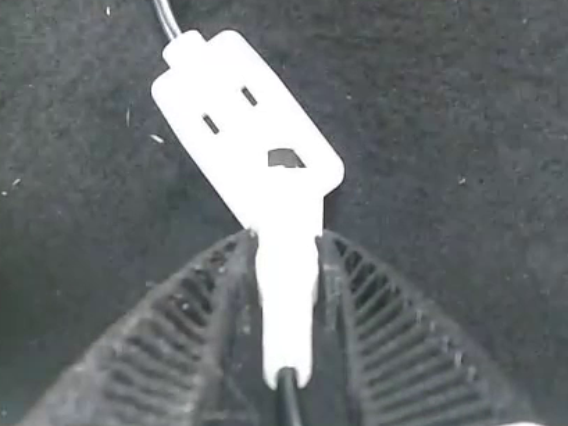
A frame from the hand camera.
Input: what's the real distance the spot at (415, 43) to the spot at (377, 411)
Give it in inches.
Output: 4.5 inches
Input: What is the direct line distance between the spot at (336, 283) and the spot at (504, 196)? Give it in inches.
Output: 3.1 inches
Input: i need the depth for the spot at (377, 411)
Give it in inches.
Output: 3.4 inches
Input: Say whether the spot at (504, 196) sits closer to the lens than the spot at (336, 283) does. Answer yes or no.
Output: No
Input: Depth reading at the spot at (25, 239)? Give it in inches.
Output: 7.0 inches
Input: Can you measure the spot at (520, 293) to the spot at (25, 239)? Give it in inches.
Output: 5.3 inches
